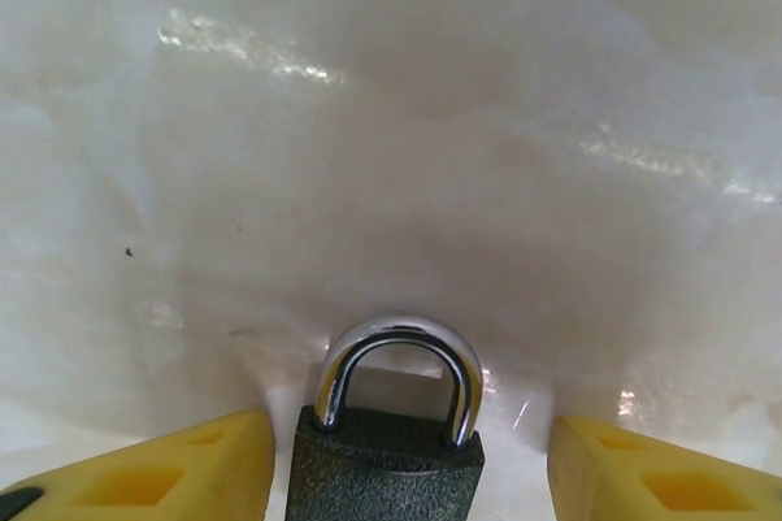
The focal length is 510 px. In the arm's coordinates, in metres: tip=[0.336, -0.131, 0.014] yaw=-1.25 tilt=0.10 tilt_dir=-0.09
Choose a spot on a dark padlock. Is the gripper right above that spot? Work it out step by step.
Dark padlock: pixel (382, 483)
Where the gripper would land: (411, 440)
Gap right in the picture ~ -0.004 m
Gap up in the picture ~ -0.001 m
Picture right, in the arm's axes = (cos(yaw), sin(yaw)) = (cos(-1.25), sin(-1.25)) = (0.315, -0.949)
Picture up, in the arm's axes = (-sin(yaw), cos(yaw)) = (0.949, 0.315)
Move = gap right * picture right + gap up * picture up = -0.004 * (0.315, -0.949) + (-0.001) * (0.949, 0.315) = (-0.002, 0.003) m
New position = tip + move = (0.336, -0.131) + (-0.002, 0.003) = (0.334, -0.128) m
Distance to move = sqrt((-0.002)**2 + 0.003**2) = 0.004 m
Lined up (within 0.02 m)? 0.004 < 0.02, so yes
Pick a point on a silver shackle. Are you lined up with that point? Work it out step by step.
Silver shackle: pixel (385, 330)
Where the gripper would land: (411, 440)
Gap right in the picture ~ -0.004 m
Gap up in the picture ~ 0.025 m
Picture right, in the arm's axes = (cos(yaw), sin(yaw)) = (cos(-1.25), sin(-1.25)) = (0.315, -0.949)
Picture up, in the arm's axes = (-sin(yaw), cos(yaw)) = (0.949, 0.315)
Move = gap right * picture right + gap up * picture up = -0.004 * (0.315, -0.949) + 0.025 * (0.949, 0.315) = (0.022, 0.012) m
New position = tip + move = (0.336, -0.131) + (0.022, 0.012) = (0.358, -0.119) m
Distance to move = sqrt(0.022**2 + 0.012**2) = 0.025 m
Lined up (within 0.02 m)? 0.025 >= 0.02, so no
